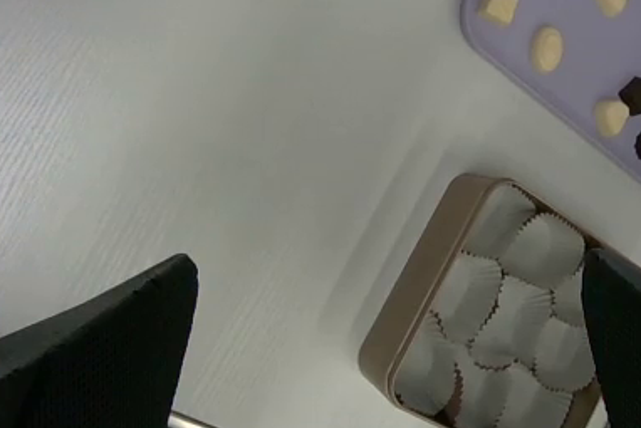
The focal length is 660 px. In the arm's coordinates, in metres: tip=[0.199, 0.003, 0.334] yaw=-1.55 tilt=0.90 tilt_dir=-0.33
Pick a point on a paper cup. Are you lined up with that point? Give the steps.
Paper cup: at (546, 249)
Where the gripper would land if lowered straight down: (197, 177)
Gap right in the image ≈ 0.268 m
Gap up in the image ≈ -0.064 m
Image right, in the arm's axes = (cos(yaw), sin(yaw)) = (cos(-1.55), sin(-1.55)) = (0.021, -1.000)
Image up, in the arm's axes = (-sin(yaw), cos(yaw)) = (1.000, 0.021)
Move = gap right × image right + gap up × image up = 0.268 × (0.021, -1.000) + (-0.064) × (1.000, 0.021) = (-0.058, -0.269) m
New position = tip + move = (0.199, 0.003) + (-0.058, -0.269) = (0.141, -0.266) m
Length of the move = √((-0.058)² + (-0.269)²) = 0.275 m
Lined up (within 0.02 m)? 0.275 ≥ 0.02, so no
